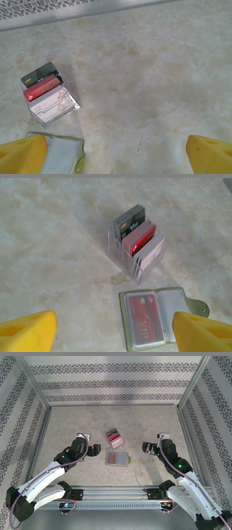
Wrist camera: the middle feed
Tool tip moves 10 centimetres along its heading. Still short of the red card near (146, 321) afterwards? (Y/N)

Y

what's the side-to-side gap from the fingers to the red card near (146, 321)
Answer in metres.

right 0.058 metres

